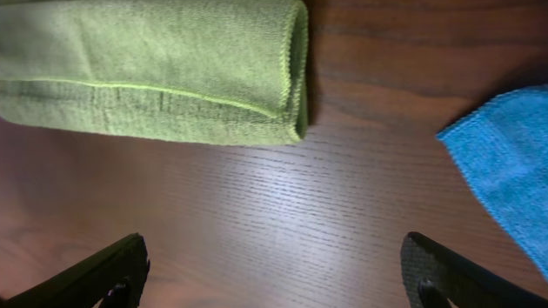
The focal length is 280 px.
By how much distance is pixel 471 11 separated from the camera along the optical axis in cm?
13.5

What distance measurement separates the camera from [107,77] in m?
0.212

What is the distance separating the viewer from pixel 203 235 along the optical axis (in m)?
0.254

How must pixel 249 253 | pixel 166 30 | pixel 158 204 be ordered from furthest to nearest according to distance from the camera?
pixel 158 204 → pixel 249 253 → pixel 166 30

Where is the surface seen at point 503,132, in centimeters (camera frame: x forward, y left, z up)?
(13.9, -11.3, 1.0)

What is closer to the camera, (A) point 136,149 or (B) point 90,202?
(A) point 136,149

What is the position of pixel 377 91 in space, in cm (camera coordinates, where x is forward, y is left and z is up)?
(16.2, -5.9, 3.6)

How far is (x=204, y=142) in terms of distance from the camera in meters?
0.201

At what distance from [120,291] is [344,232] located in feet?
0.503

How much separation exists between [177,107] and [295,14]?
0.345 feet

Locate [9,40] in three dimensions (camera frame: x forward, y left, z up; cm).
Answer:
(24.4, 23.5, 10.1)

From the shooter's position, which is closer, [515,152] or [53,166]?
[515,152]

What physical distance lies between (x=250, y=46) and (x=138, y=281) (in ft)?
0.402

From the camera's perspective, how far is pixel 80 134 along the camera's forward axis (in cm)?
26.9

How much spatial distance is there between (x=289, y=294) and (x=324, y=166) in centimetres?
12.3

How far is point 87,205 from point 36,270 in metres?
0.215

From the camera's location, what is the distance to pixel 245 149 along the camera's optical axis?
0.207 meters

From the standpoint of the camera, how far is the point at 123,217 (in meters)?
0.288

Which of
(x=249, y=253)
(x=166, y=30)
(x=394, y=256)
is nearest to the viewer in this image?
(x=166, y=30)

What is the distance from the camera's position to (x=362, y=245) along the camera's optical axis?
0.199 m

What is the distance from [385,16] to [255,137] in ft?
0.320

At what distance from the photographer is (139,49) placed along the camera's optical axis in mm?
194

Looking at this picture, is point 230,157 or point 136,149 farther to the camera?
point 136,149
